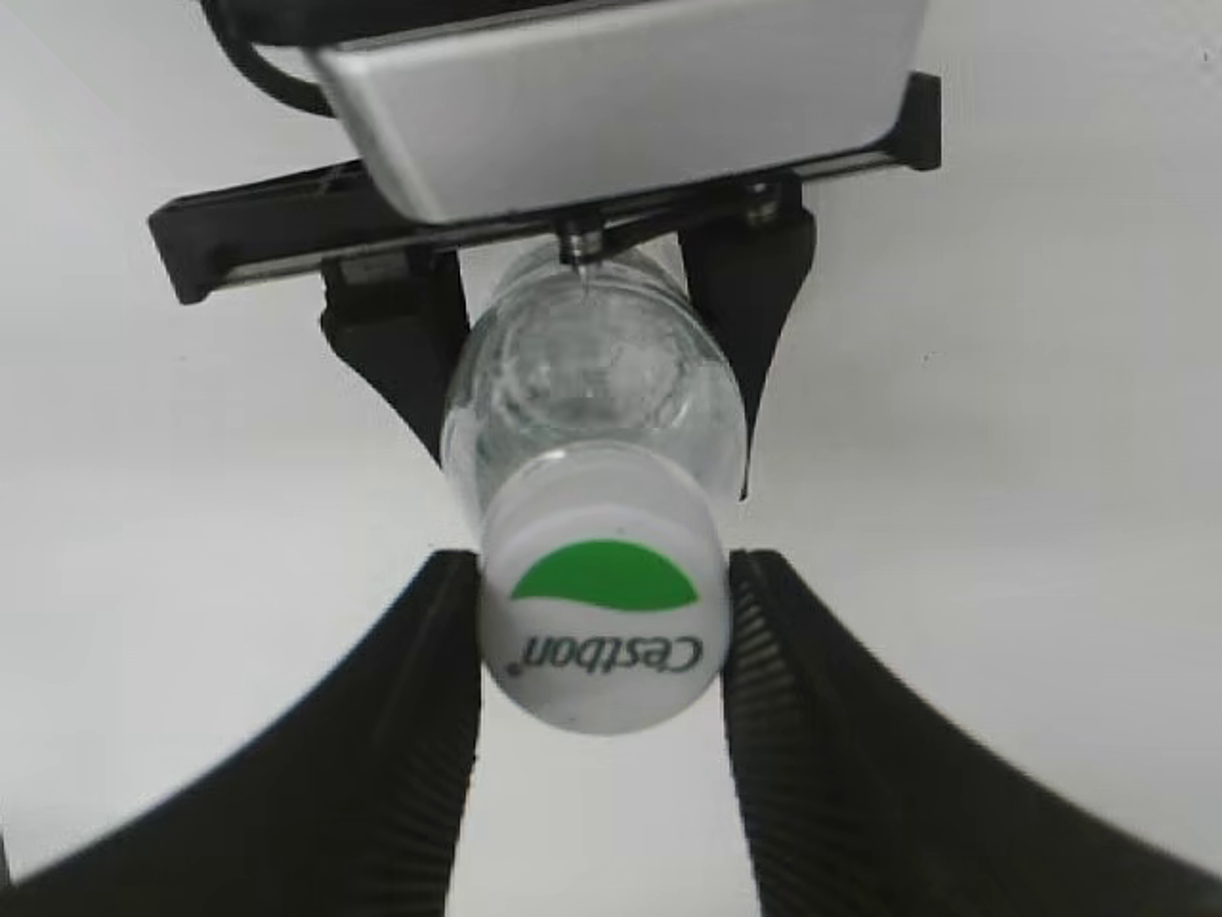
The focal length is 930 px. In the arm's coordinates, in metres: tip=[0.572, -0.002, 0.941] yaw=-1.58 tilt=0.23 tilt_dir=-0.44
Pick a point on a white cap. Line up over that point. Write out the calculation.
White cap: pixel (602, 623)
Going straight down, the gripper lands at: (606, 620)
Gap right in the image ≈ -0.001 m
Gap up in the image ≈ 0.005 m
Image right, in the arm's axes = (cos(yaw), sin(yaw)) = (cos(-1.58), sin(-1.58)) = (-0.009, -1.000)
Image up, in the arm's axes = (-sin(yaw), cos(yaw)) = (1.000, -0.009)
Move = gap right * image right + gap up * image up = -0.001 * (-0.009, -1.000) + 0.005 * (1.000, -0.009) = (0.005, 0.001) m
New position = tip + move = (0.572, -0.002) + (0.005, 0.001) = (0.577, -0.001) m
Length of the move = sqrt(0.005^2 + 0.001^2) = 0.005 m
Lined up already (within 0.02 m)? 0.005 < 0.02, so yes
